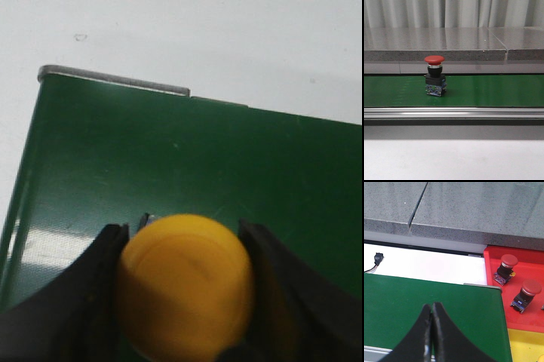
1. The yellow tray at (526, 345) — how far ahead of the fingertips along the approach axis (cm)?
19.4
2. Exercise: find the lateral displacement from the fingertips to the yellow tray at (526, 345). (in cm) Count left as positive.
-18.4
